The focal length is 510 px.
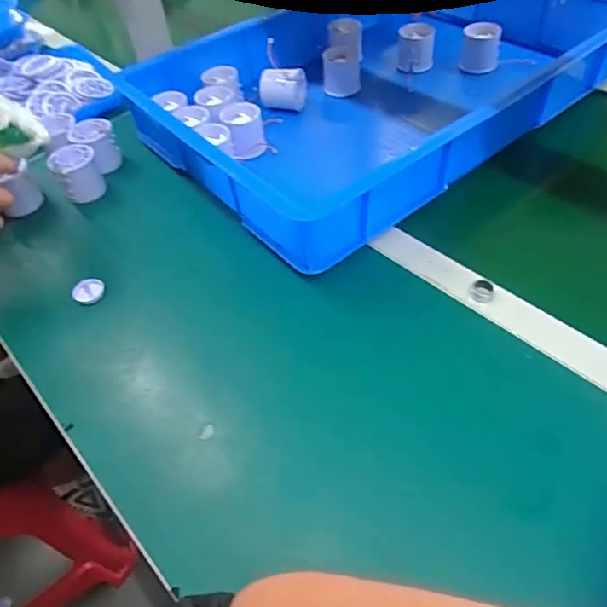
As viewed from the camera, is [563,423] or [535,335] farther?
[535,335]

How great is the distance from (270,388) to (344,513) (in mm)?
133

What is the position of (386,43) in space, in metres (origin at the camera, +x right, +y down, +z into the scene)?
(0.123, -0.387, 0.758)

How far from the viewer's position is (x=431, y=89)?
73.8 centimetres

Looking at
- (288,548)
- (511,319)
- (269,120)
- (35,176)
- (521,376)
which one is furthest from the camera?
(269,120)

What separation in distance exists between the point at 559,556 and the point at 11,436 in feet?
2.475

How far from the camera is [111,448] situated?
433 millimetres

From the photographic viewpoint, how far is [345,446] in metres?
0.450

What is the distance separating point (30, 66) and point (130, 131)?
24.6 cm

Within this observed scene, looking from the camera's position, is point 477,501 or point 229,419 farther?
point 229,419

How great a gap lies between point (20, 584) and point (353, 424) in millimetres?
1050

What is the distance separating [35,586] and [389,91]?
122.3 centimetres

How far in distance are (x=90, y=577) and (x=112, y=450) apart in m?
0.722

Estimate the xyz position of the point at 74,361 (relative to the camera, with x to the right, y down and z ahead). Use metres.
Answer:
(-0.220, 0.055, 0.489)

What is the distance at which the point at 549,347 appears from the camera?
0.466m

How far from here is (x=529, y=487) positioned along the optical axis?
0.388 metres

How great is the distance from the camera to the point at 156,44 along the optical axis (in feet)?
2.246

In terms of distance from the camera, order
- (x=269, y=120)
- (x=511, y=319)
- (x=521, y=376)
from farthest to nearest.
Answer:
(x=269, y=120) → (x=511, y=319) → (x=521, y=376)

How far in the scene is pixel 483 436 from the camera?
420 mm

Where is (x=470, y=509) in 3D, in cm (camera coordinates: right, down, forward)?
(12.9, 16.0, 39.6)

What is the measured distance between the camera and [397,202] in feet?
1.803

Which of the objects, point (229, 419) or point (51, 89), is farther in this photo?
point (51, 89)

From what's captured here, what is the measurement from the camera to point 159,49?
0.691 m
